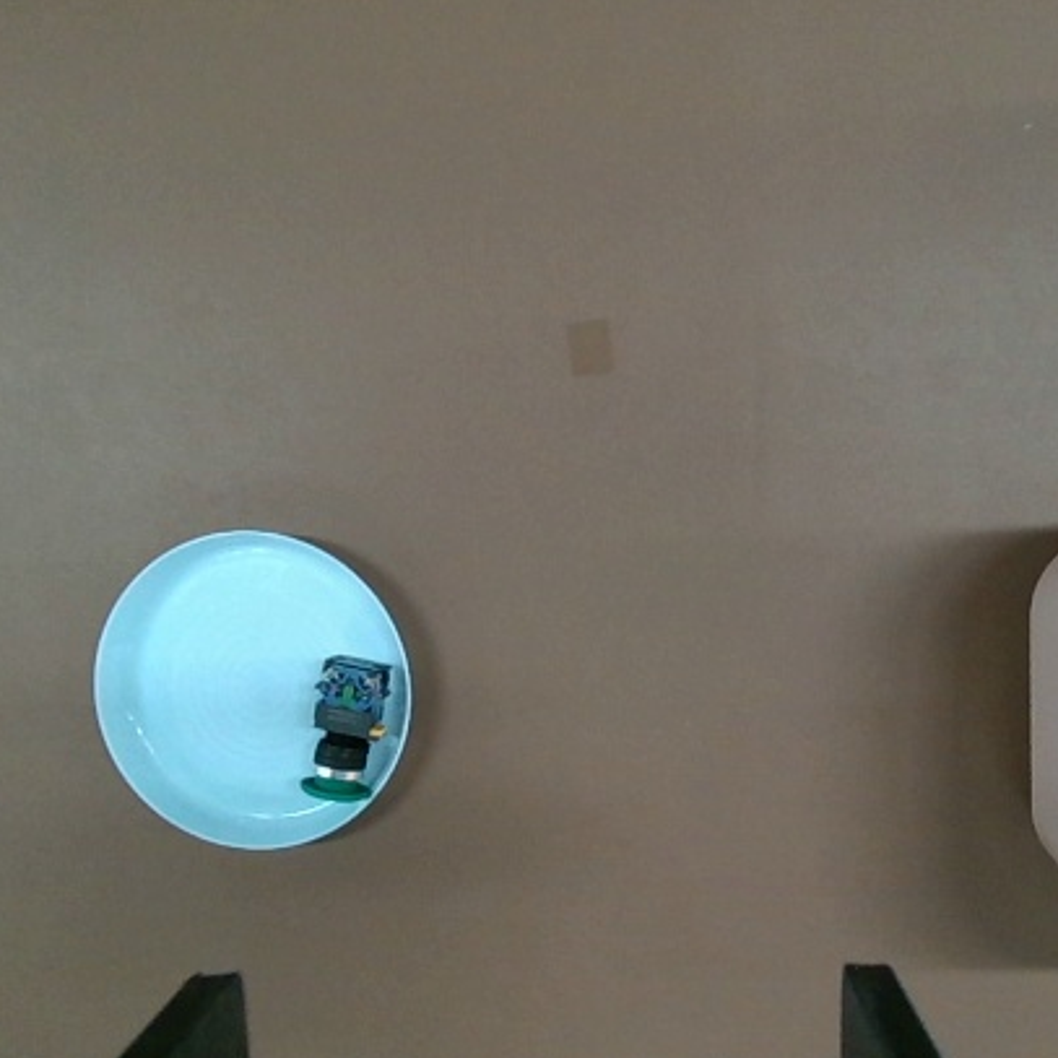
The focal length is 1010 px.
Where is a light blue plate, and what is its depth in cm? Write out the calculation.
Location: (204, 729)
Edges: (94, 690), (412, 690)
Apparent span = 412 - 94 = 318 px
Physical span: about 18.5 cm
Distance = focal length * physical span / apparent span = 1010 * 18.5 / 318 = 58.8 cm
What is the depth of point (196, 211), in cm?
56.7
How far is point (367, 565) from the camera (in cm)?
58.1
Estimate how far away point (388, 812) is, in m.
0.594
